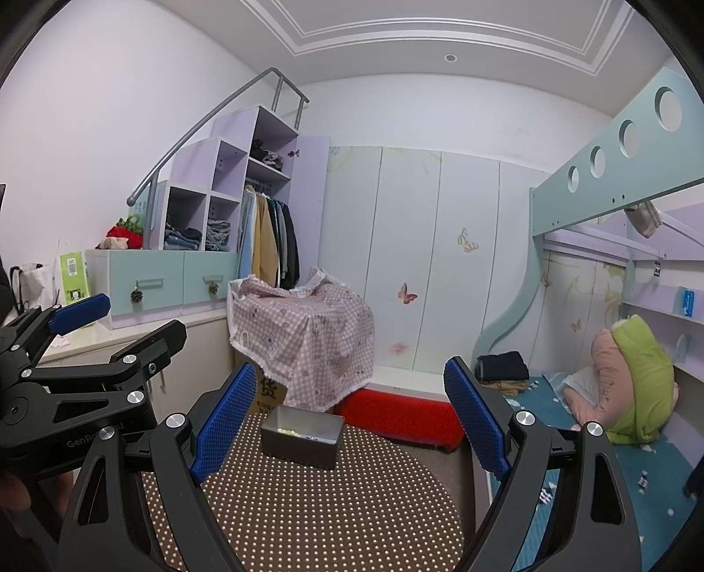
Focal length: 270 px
<question>Next, the distance between the surface at (275, 174) and the surface at (500, 125). (Unit: m) A rough figure will do.</question>
<answer>approximately 1.6 metres</answer>
<question>i need the depth for the surface at (313, 85)
(Unit: m) A rough figure will do.</question>
<answer>approximately 1.8 metres</answer>
<question>Would you say the surface at (500, 125) sits under 0.9 metres away from the camera?</question>
<answer>no</answer>
<question>Which is nearest the camera out of the surface at (357, 79) and the surface at (491, 175)?</question>
<answer>the surface at (491, 175)</answer>
<question>Report the depth value at the surface at (318, 258). (Unit: m) A rough figure will do.</question>
<answer>approximately 1.9 metres</answer>
